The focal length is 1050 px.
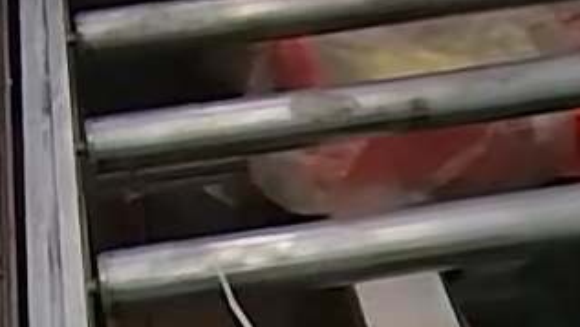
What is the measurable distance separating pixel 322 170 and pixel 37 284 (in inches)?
14.16

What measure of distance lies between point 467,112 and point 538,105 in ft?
0.212

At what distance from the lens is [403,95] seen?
35.16 inches

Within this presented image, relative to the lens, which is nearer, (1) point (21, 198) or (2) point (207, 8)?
(1) point (21, 198)

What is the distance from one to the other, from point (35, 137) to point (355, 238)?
27.1 centimetres

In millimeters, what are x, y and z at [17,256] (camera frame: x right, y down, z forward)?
(-196, 68, 747)

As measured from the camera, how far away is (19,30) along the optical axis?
2.918 ft

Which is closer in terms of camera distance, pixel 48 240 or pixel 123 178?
pixel 48 240

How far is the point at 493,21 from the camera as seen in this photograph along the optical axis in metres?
1.126

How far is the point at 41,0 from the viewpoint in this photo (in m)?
0.971

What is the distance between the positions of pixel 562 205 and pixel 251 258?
9.30 inches

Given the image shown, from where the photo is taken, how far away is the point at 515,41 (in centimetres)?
114.7

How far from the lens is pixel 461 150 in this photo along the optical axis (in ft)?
3.415

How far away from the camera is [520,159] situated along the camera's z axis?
1.098 m

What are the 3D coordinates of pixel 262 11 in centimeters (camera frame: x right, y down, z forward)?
(-2.6, -14.3, 98.5)

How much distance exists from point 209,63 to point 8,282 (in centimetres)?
36.3

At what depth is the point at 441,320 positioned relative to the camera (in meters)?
1.080

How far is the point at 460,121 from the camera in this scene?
3.017 feet

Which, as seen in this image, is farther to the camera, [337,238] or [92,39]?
[92,39]

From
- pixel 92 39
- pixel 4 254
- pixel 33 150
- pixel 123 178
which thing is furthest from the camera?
pixel 123 178

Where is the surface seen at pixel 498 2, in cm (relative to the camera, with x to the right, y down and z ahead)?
(19.9, -15.4, 102.3)

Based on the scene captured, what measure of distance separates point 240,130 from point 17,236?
0.714 feet

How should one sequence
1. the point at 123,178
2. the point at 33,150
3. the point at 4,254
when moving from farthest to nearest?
the point at 123,178
the point at 33,150
the point at 4,254
